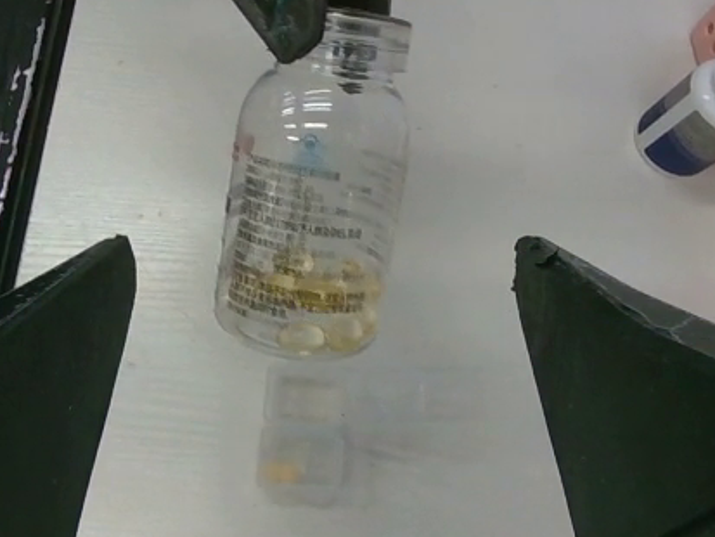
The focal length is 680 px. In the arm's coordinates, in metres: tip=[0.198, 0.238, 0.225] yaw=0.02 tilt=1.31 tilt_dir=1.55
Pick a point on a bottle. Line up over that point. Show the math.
Bottle: pixel (307, 207)
Spot straight below the gripper: (308, 282)
Gap right in the picture ≈ -0.002 m
Gap up in the picture ≈ 0.017 m
Picture right, in the arm's axes = (cos(yaw), sin(yaw)) = (cos(0.02), sin(0.02)) = (1.000, 0.020)
Picture up, in the arm's axes = (-sin(yaw), cos(yaw)) = (-0.020, 1.000)
Move = gap right · picture right + gap up · picture up = -0.002 · (1.000, 0.020) + 0.017 · (-0.020, 1.000) = (-0.002, 0.017) m
New position = tip + move = (0.198, 0.238) + (-0.002, 0.017) = (0.196, 0.255) m
Distance to move = √((-0.002)² + 0.017²) = 0.017 m
Lined up before the move (within 0.02 m)? 0.017 < 0.02, so yes
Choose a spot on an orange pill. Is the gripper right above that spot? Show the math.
Orange pill: pixel (281, 466)
Spot straight below the gripper: (308, 282)
Gap right in the picture ≈ 0.011 m, after correcting for the viewing angle (in raw pixels, the point is left of the landing spot)
Gap up in the picture ≈ -0.043 m
Picture right, in the arm's axes = (cos(yaw), sin(yaw)) = (cos(0.02), sin(0.02)) = (1.000, 0.020)
Picture up, in the arm's axes = (-sin(yaw), cos(yaw)) = (-0.020, 1.000)
Move = gap right · picture right + gap up · picture up = 0.011 · (1.000, 0.020) + (-0.043) · (-0.020, 1.000) = (0.012, -0.043) m
New position = tip + move = (0.198, 0.238) + (0.012, -0.043) = (0.210, 0.195) m
Distance to move = √(0.012² + (-0.043)²) = 0.045 m
Lined up (within 0.02 m)? 0.045 ≥ 0.02, so no
